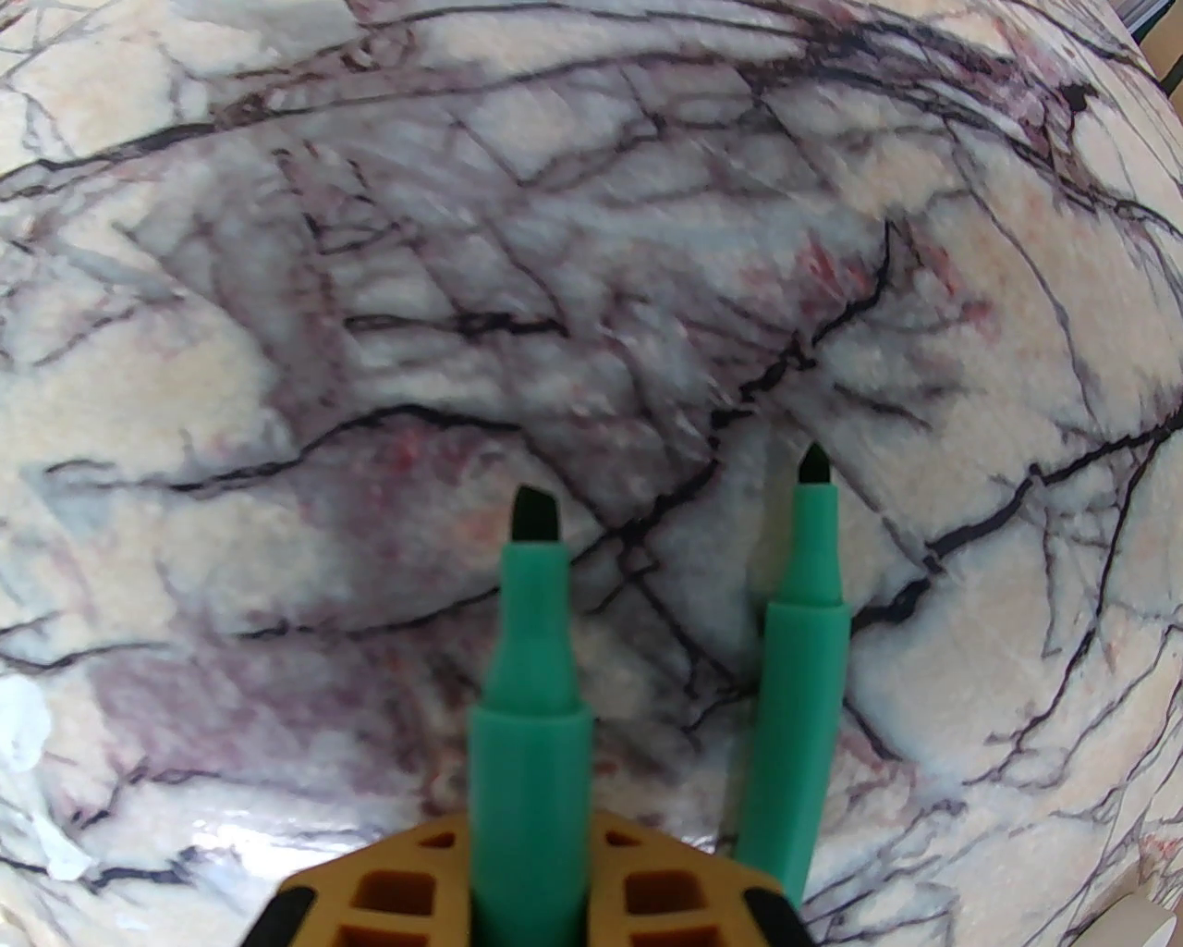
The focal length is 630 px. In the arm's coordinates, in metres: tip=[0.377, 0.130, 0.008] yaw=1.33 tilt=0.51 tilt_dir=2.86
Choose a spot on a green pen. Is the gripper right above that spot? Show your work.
Green pen: pixel (531, 647)
Where the gripper would land: (547, 788)
Gap right in the picture ≈ -0.002 m
Gap up in the picture ≈ 0.029 m
Picture right, in the arm's axes = (cos(yaw), sin(yaw)) = (cos(1.33), sin(1.33)) = (0.238, 0.971)
Picture up, in the arm's axes = (-sin(yaw), cos(yaw)) = (-0.971, 0.238)
Move = gap right · picture right + gap up · picture up = -0.002 · (0.238, 0.971) + 0.029 · (-0.971, 0.238) = (-0.029, 0.005) m
Goal = tip + move = (0.377, 0.130) + (-0.029, 0.005) = (0.348, 0.135) m
Length of the move = √((-0.029)² + 0.005²) = 0.029 m
Lined up (within 0.02 m)? 0.029 ≥ 0.02, so no
